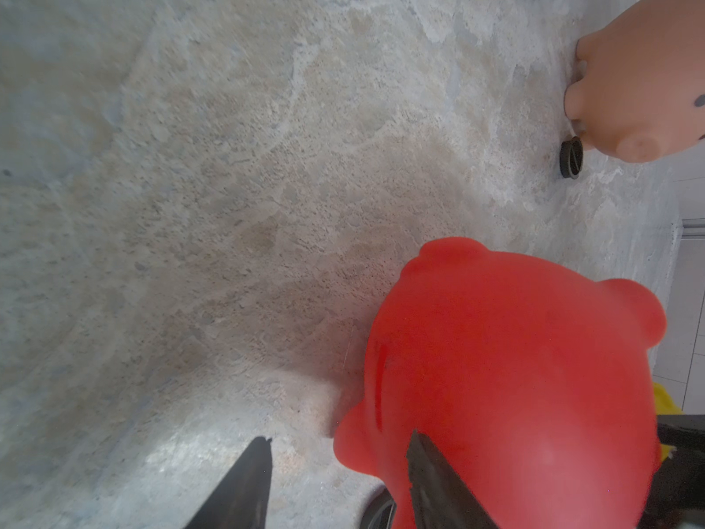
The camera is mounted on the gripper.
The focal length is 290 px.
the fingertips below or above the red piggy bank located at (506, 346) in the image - Below.
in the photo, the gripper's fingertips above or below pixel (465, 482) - Above.
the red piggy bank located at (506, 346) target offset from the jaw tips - Right 0.053 meters, up 0.026 meters, forward 0.014 meters.
